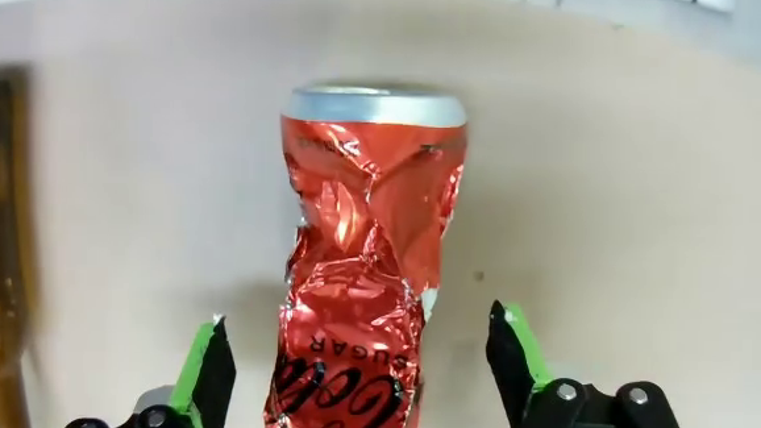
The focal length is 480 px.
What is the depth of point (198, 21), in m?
0.152
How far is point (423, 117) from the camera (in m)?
0.110
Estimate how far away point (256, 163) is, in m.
0.161
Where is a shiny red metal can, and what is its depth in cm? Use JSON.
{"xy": [373, 157], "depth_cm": 11.0}
